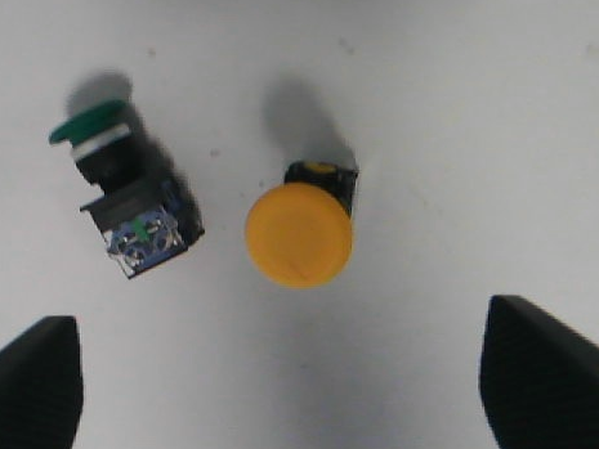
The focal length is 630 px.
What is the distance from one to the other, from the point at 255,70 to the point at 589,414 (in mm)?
236

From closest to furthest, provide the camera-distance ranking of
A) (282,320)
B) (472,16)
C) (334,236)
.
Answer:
(334,236) < (472,16) < (282,320)

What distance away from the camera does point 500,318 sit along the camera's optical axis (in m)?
0.106

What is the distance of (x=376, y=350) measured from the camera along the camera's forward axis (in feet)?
0.998

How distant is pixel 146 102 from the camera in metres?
0.302

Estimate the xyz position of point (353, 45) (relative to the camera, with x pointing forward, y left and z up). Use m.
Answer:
(0.278, -0.024, 0.080)

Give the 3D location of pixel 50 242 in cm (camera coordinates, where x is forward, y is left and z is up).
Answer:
(32.9, 12.8, -0.9)

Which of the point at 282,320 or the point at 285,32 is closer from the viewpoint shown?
the point at 285,32

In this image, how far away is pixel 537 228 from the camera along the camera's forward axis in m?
0.279

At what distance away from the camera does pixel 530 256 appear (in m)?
0.282

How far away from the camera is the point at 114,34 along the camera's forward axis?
0.978ft

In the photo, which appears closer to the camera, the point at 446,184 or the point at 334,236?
the point at 334,236

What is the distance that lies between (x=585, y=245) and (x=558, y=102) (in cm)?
6.3

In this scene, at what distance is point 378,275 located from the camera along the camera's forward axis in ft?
0.975

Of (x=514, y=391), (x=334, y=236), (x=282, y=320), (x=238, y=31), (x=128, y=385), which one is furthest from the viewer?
(x=128, y=385)

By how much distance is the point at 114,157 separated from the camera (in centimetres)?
27.9

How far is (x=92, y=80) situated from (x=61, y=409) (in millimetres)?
237

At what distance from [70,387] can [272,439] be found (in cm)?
23.6

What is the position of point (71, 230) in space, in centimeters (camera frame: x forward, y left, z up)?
(32.6, 11.7, -0.3)

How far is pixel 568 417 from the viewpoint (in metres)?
0.085

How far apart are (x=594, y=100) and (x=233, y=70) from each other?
6.23 inches

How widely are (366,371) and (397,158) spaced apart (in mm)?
103

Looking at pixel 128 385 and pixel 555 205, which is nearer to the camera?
pixel 555 205
